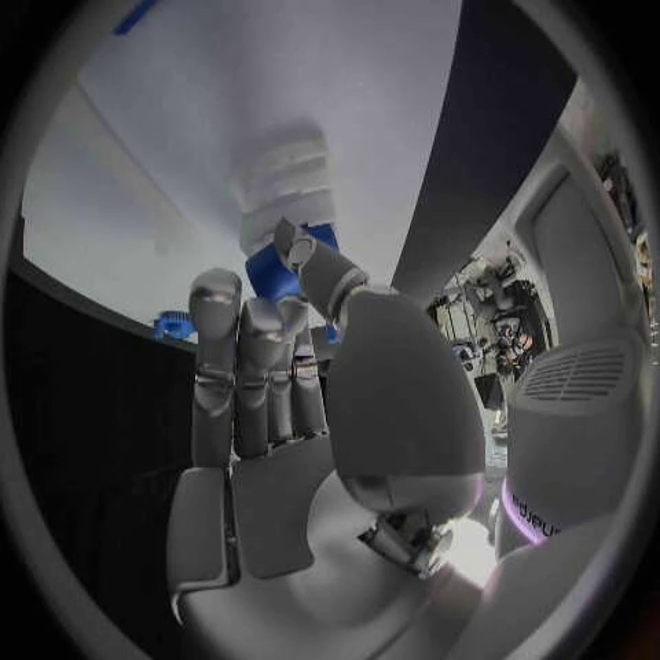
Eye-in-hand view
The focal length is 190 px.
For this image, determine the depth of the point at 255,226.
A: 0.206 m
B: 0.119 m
B
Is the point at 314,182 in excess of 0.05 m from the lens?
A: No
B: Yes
B
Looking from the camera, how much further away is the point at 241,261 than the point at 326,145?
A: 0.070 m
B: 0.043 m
A
